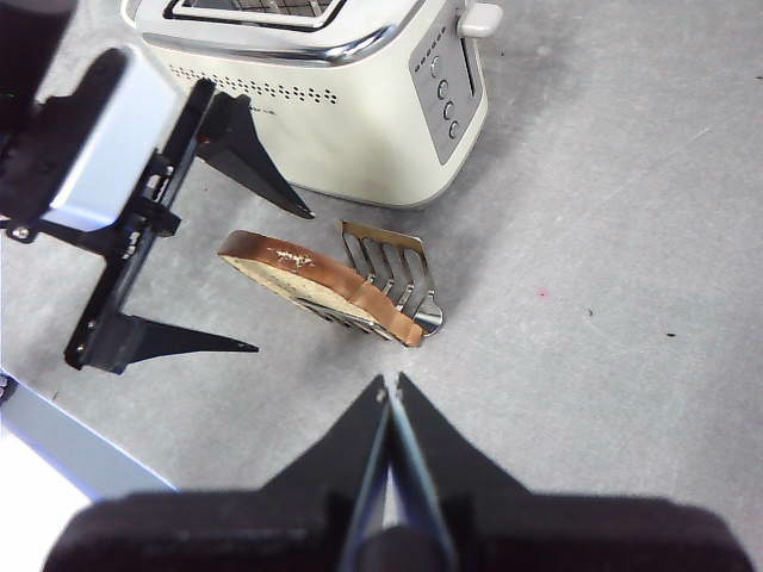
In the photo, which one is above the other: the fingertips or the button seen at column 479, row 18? The button seen at column 479, row 18.
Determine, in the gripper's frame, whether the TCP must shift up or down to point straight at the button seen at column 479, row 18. Up.
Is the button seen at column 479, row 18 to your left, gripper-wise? No.
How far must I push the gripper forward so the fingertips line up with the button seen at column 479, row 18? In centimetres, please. About 30.7 cm.
